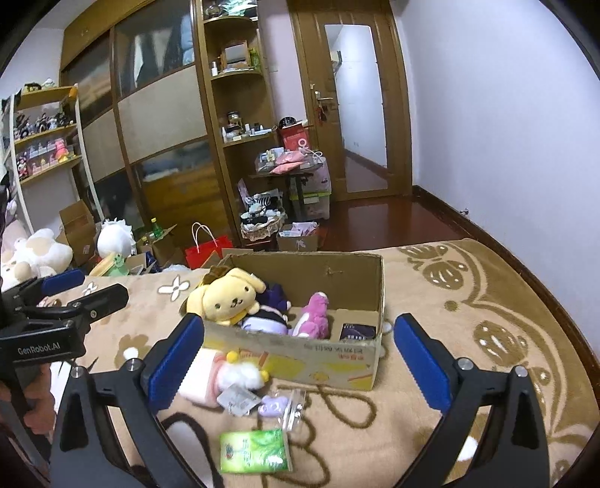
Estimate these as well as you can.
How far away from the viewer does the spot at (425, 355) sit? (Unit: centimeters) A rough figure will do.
7 cm.
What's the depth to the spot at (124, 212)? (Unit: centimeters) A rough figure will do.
150 cm.
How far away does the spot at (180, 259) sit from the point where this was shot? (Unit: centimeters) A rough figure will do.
135 cm.
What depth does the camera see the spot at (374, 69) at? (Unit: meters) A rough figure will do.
1.47 m.
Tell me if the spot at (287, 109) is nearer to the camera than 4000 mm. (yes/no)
Yes.
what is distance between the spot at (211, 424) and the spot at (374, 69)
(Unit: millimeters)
2302 mm.
